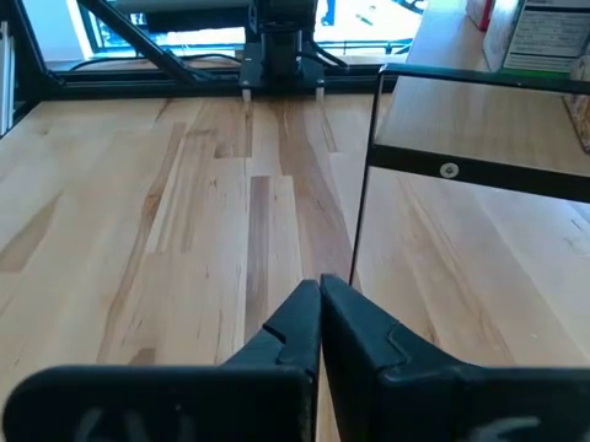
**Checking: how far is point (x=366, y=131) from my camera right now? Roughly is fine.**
51 cm, roughly.

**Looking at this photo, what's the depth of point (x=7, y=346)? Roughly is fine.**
The camera is 26 cm from point (x=7, y=346).

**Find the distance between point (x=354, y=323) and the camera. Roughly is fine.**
Somewhere near 8 cm.

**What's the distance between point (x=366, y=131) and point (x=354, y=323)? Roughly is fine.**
~46 cm

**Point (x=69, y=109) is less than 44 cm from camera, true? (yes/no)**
No

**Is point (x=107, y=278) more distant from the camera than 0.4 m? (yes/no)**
No

